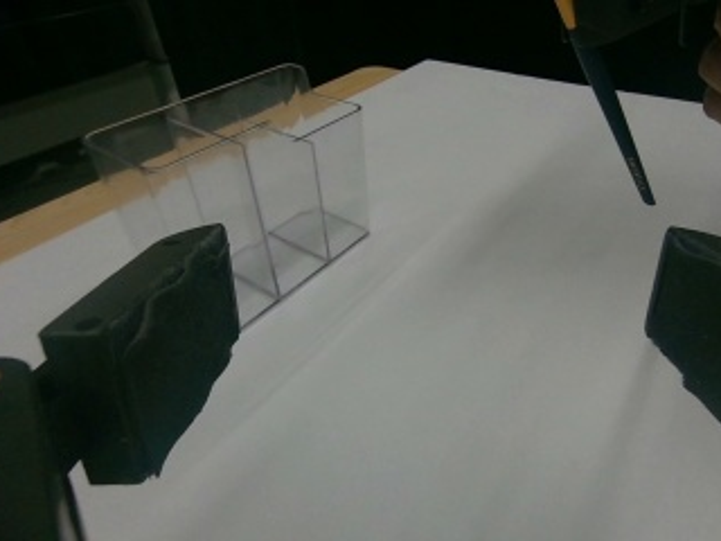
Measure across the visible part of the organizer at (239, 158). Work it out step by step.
Actual span ≈ 12.9 cm
Edge pixels: (133, 241), (362, 159)
Apparent span = √((362 − 133)² + (241 − 159)²) = 243 px
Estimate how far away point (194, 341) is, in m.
0.080
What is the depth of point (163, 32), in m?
2.013
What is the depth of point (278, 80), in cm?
28.9
